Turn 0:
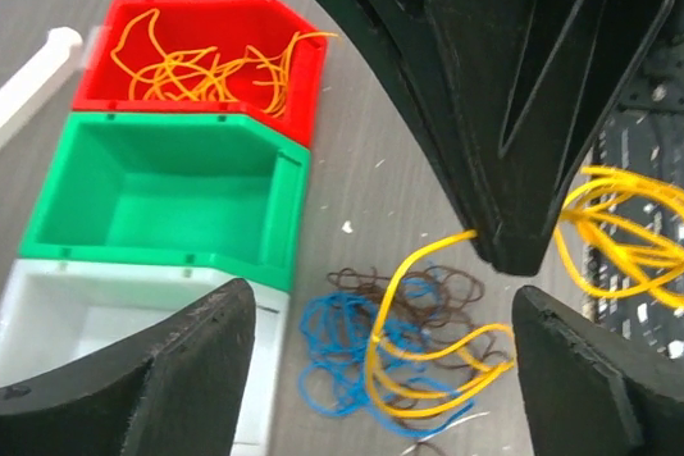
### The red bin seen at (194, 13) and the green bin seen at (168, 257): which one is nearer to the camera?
green bin

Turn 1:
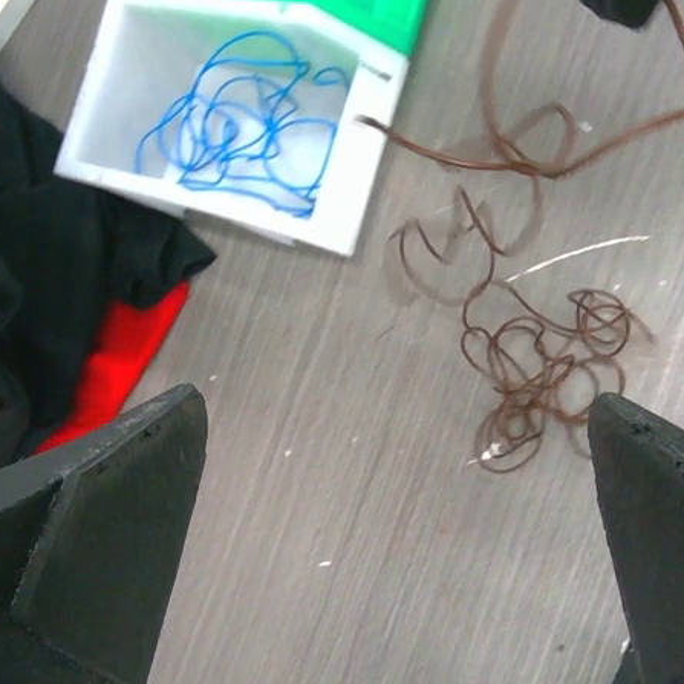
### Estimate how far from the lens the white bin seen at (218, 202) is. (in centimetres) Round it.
35

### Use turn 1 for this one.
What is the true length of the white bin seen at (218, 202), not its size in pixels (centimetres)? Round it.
19

